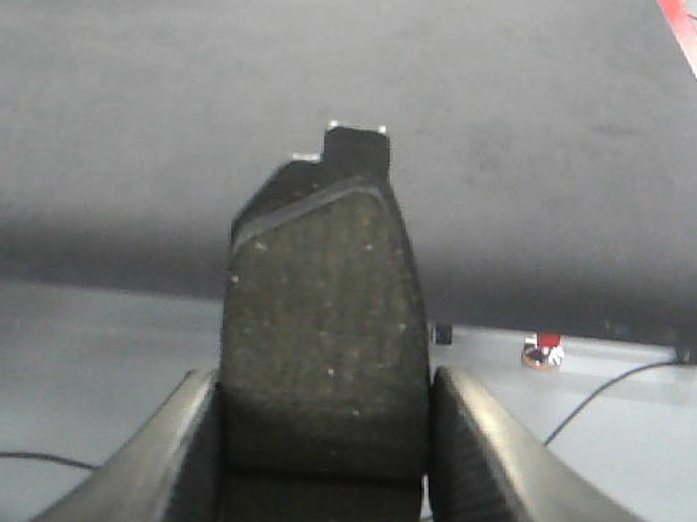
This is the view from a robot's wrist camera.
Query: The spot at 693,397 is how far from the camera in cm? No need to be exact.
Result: approximately 149 cm
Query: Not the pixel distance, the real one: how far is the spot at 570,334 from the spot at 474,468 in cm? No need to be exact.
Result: approximately 44 cm
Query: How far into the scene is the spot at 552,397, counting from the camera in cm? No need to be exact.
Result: approximately 149 cm
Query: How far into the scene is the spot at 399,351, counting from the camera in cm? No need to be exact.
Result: approximately 11 cm
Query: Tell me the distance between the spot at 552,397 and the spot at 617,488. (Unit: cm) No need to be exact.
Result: approximately 22 cm
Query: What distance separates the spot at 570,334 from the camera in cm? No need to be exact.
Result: approximately 51 cm
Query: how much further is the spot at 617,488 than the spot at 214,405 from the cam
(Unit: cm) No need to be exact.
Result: approximately 123 cm
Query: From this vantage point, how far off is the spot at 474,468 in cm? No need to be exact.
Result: approximately 9 cm
